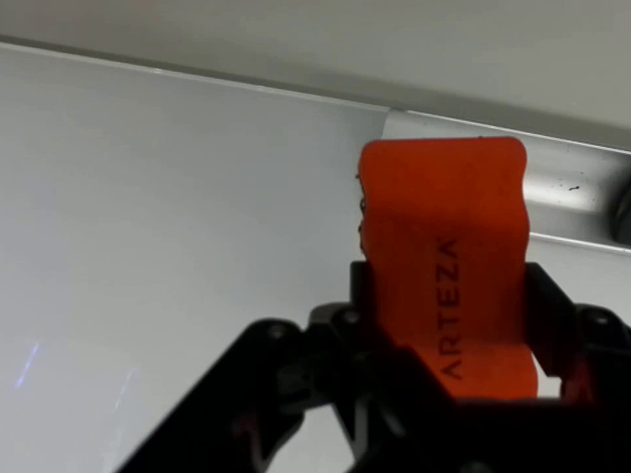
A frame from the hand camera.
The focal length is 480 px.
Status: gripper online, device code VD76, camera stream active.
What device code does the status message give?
VD76
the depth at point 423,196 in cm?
16 centimeters
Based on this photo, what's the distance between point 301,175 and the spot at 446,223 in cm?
18 centimeters
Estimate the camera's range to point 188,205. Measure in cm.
33 centimeters
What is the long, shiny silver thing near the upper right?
It is a narrow metal tray or ledge, seen only in part.
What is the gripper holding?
An orange-red ARTEZA eraser
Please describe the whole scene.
A black gripper holds an orange-red object with wavy sides and the word ARTEZA on it, in front of a smooth grey-white surface. A shiny metal ledge runs along the upper right, with part of a dark object at its far end. A plain grey area fills the top of the view.
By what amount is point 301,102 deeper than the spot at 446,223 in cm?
18 centimeters
